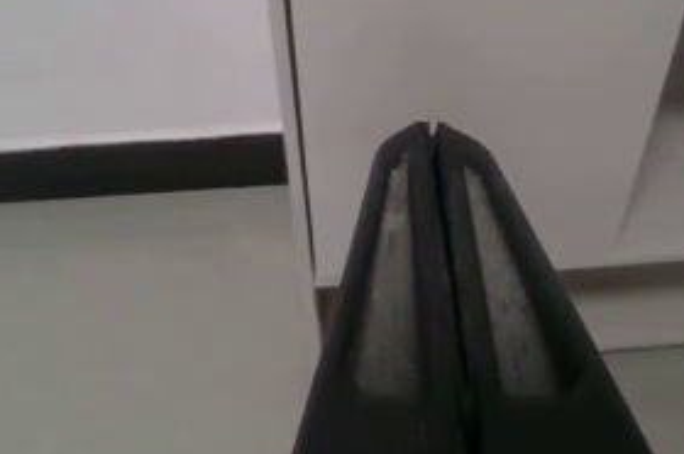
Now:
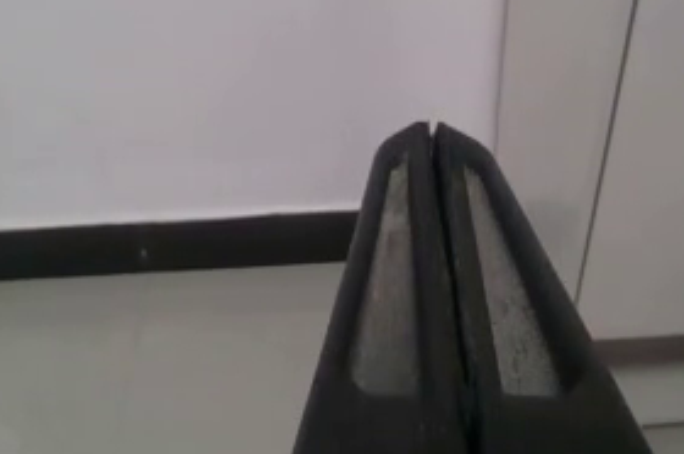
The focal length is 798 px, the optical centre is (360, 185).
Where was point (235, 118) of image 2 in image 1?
[1, 46]
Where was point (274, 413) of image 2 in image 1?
[47, 351]
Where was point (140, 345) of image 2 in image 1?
out of view
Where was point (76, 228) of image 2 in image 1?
out of view
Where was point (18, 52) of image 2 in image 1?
out of view
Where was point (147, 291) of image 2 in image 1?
out of view
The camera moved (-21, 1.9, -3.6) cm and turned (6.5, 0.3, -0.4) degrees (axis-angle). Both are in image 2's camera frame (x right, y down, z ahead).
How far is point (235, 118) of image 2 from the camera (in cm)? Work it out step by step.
In image 1: (1, 46)
Lens distortion: small
With the camera's turn undone = (1, 46) rotated by (-6.5, -0.3, 0.4) degrees = (1, 135)
Disparity in x = 1 - 235 = -234 px
Pixels from centre = 1 - 360 = -359 px
Depth = (focal length × move right - pixels from centre × move ahead) / disparity = (798 × (-21) - (-359) × (-3.6)) / (-234) = (-16758 - 1292.4) / (-234) = -18050.4 / (-234) = 77.1 cm
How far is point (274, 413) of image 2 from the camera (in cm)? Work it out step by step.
In image 1: (47, 351)
Lens distortion: small
With the camera's turn undone = (47, 351) rotated by (-6.5, -0.3, 0.4) degrees = (31, 446)
Disparity in x = 31 - 274 = -243 px
Pixels from centre = 31 - 360 = -329 px
Depth = (focal length × move right - pixels from centre × move ahead) / disparity = (798 × (-21) - (-329) × (-3.6)) / (-243) = (-16758 - 1184.4) / (-243) = -17942.4 / (-243) = 73.8 cm
